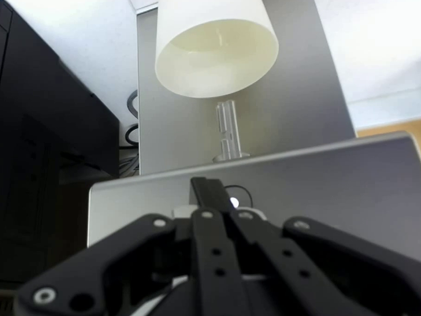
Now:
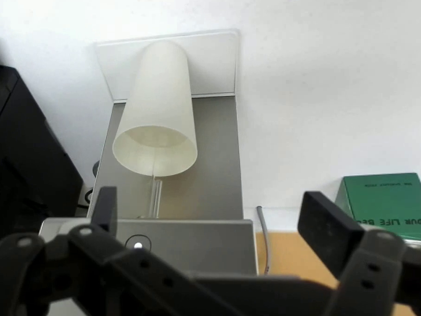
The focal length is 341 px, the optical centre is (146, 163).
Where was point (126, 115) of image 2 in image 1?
[163, 19]
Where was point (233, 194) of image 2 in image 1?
[330, 97]
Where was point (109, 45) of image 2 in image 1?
out of view
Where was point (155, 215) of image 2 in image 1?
[236, 151]
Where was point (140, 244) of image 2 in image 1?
[235, 200]
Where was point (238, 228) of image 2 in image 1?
[389, 146]
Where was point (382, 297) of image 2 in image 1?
on the gripper
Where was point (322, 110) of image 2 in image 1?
out of view
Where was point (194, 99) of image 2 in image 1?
out of view
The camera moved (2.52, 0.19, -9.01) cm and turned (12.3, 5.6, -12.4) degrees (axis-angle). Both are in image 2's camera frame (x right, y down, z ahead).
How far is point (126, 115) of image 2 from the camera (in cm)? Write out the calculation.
Match in image 1: (163, 19)
Lens distortion: small
Without the rotation = (163, 19) rotated by (-12.3, -5.6, 12.4) degrees = (151, 102)
Shift in x = 151 − 126 = 25 px
Pixels from centre = 151 − 146 = 5 px
Depth = (focal length × move right − pixels from centre × move ahead) / shift = (341 × 2.52 − 5 × (-9.01)) / 25 = (859.32 − (-45.05)) / 25 = 904.37 / 25 = 36.2 cm
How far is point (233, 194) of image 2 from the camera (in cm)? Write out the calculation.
Match in image 1: (330, 97)
Lens distortion: small
Without the rotation = (330, 97) rotated by (-12.3, -5.6, 12.4) degrees = (290, 207)
Shift in x = 290 − 233 = 57 px
Pixels from centre = 290 − 146 = 144 px
Depth = (focal length × move right − pixels from centre × move ahead) / shift = (341 × 2.52 − 144 × (-9.01)) / 57 = (859.32 − (-1297.44)) / 57 = 2156.76 / 57 = 37.8 cm
